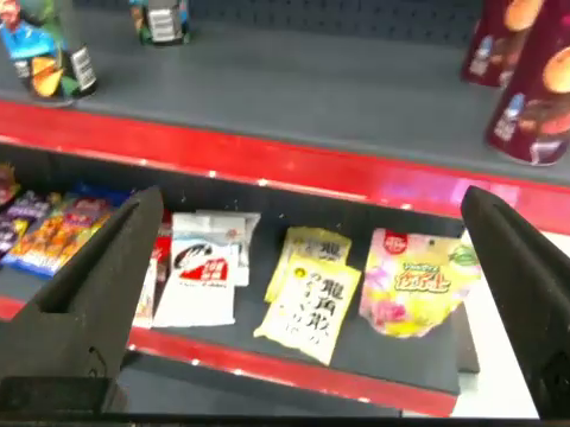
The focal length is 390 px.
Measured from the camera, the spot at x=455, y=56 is 51.4 cm away.
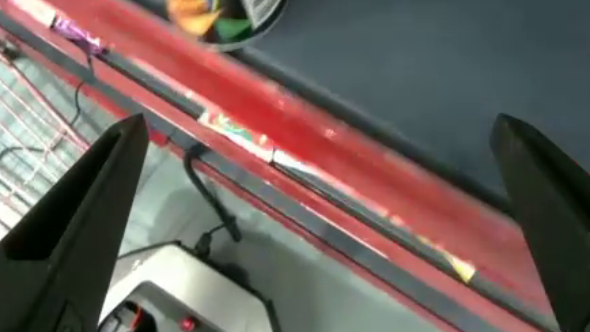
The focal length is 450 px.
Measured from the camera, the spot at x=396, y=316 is 105.8 cm away.
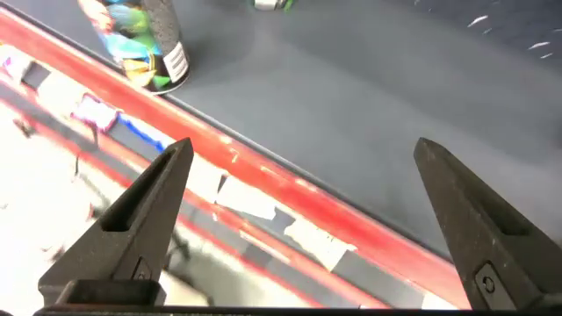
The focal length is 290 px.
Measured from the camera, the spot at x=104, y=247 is 7.2 cm away.
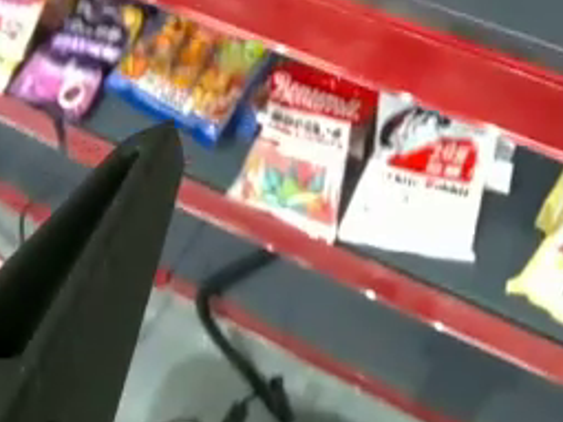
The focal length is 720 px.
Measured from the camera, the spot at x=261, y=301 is 115.4 cm away.
